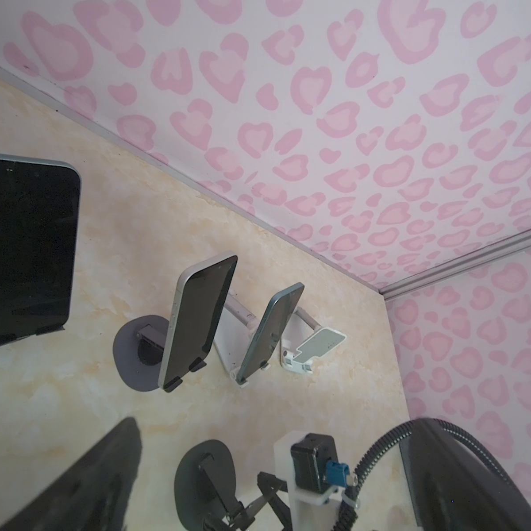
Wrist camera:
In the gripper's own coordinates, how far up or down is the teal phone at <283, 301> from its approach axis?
116 mm down
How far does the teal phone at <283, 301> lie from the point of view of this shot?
~368 mm
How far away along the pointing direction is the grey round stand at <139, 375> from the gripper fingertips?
~193 mm
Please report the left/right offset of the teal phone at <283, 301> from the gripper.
10 mm to the right
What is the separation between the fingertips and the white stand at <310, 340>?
~394 mm
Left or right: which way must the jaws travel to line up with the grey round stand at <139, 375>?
left
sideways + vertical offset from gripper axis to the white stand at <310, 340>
56 mm to the right, then 230 mm down
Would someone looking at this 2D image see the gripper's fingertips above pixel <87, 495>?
yes
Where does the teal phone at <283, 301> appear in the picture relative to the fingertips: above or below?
above
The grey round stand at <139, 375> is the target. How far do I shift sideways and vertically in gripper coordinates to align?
159 mm to the left, then 176 mm down
